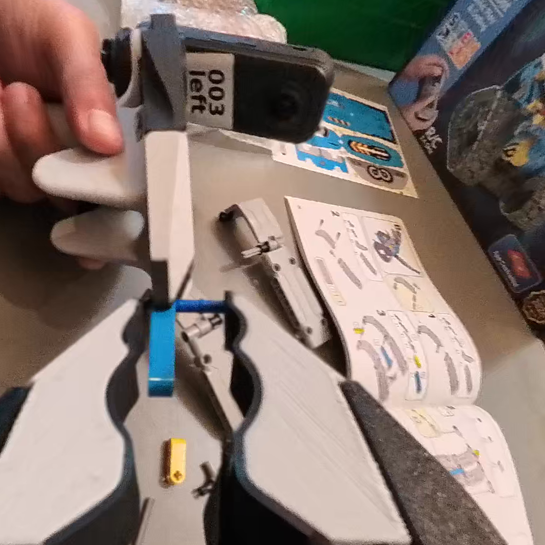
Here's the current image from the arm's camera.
Q1. Would the point at (144, 54) be farther from the viewpoint than the point at (417, 38)? Reply YES or NO.
A1. NO.

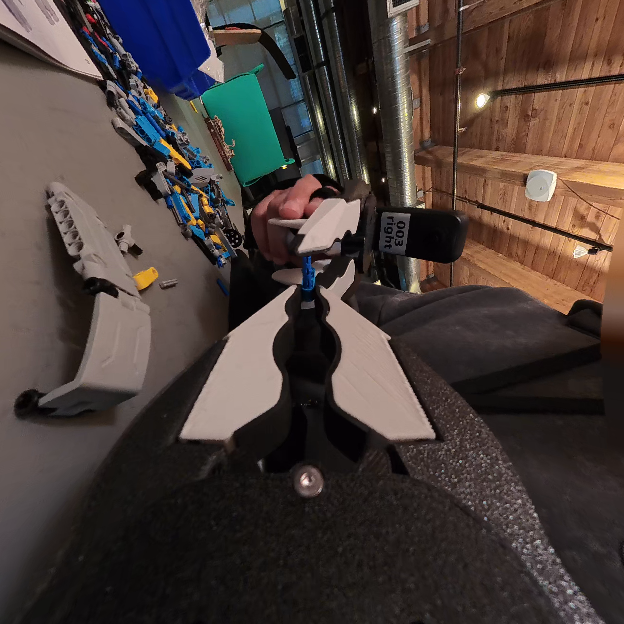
Q2. Would the point at (438, 90) be farther from the viewpoint than the point at (36, 427)? Reply YES or NO.
A2. YES.

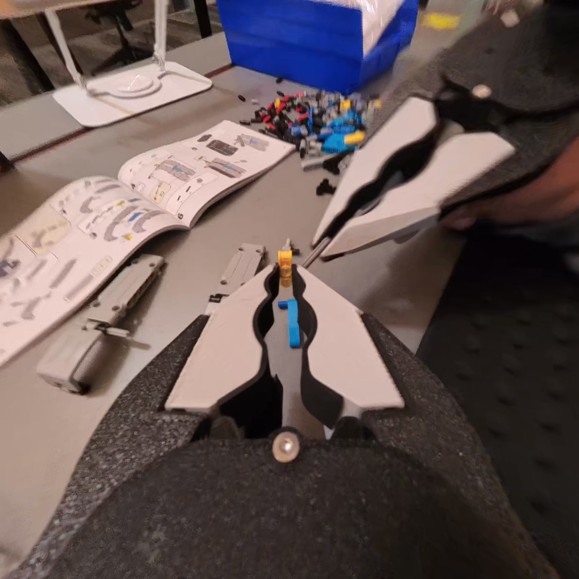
Q3. Would the point at (447, 554) be farther from the viewpoint than the point at (322, 41)? Reply YES or NO.
A3. NO.

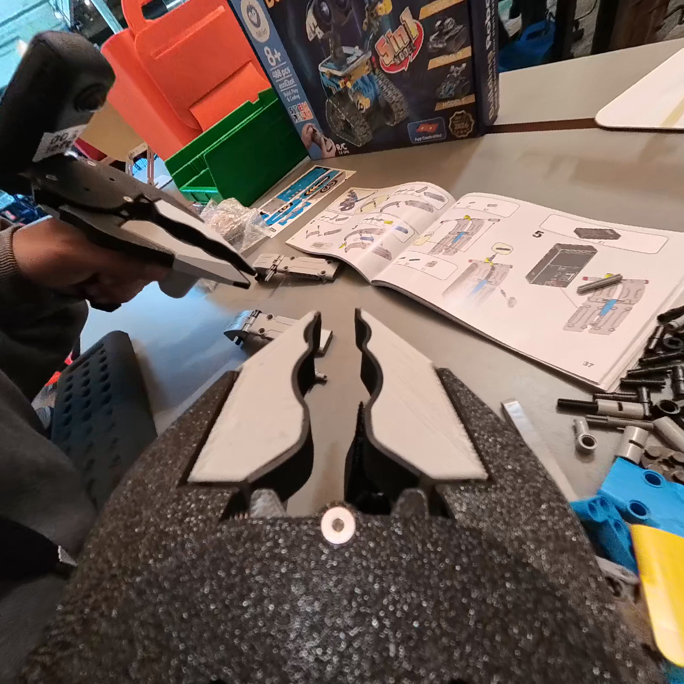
Q4. Would the point at (625, 3) be farther from the viewpoint than the point at (681, 343)? Reply YES or NO.
A4. YES.

